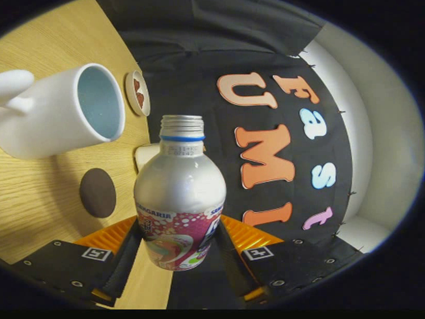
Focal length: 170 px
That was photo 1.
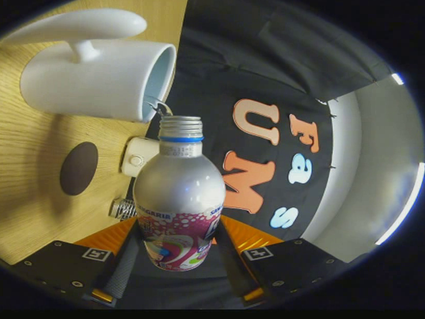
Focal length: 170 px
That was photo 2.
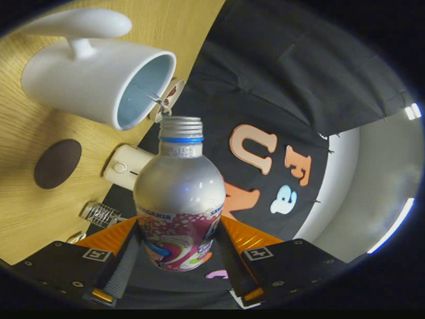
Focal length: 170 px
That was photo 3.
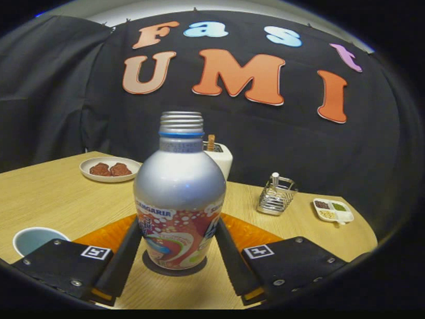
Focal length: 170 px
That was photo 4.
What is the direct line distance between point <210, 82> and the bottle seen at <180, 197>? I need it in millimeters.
673 millimeters.
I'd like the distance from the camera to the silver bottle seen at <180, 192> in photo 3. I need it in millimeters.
95 millimeters.
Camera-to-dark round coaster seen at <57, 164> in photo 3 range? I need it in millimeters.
163 millimeters.
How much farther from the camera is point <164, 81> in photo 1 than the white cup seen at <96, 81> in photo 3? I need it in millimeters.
546 millimeters.
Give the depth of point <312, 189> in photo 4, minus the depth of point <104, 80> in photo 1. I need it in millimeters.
573 millimeters.
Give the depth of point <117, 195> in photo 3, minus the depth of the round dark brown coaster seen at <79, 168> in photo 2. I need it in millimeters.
405 millimeters.
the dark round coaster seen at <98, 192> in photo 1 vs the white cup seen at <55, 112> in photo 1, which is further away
The dark round coaster.
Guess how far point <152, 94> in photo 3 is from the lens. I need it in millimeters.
125 millimeters.
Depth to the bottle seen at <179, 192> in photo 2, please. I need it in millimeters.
95 millimeters.
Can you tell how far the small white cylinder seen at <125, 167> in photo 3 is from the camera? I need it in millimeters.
357 millimeters.
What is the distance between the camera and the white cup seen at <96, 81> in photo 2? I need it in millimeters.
61 millimeters.
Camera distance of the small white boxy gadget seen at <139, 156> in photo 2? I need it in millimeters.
372 millimeters.
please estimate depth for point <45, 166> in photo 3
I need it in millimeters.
137 millimeters.
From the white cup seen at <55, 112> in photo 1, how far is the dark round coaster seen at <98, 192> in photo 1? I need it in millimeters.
195 millimeters.
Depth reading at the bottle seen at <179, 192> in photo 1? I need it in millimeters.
94 millimeters.
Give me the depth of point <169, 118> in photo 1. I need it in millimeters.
99 millimeters.
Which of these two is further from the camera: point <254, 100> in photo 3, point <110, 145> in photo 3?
Point <254, 100> in photo 3.
